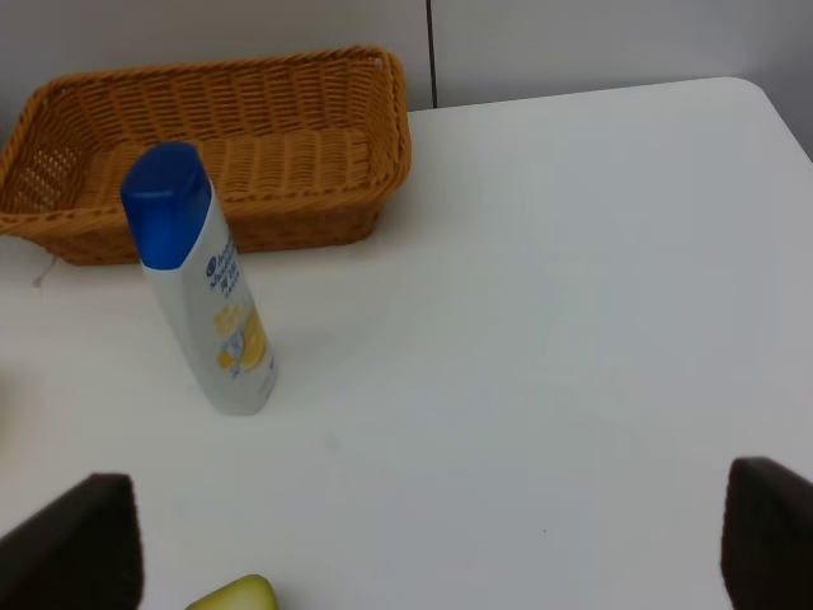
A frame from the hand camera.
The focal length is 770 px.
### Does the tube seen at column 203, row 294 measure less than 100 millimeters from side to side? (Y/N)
Y.

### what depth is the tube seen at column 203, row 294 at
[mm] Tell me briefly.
It's 392 millimeters away.

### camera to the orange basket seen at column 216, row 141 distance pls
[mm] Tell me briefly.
I'd estimate 687 millimeters.

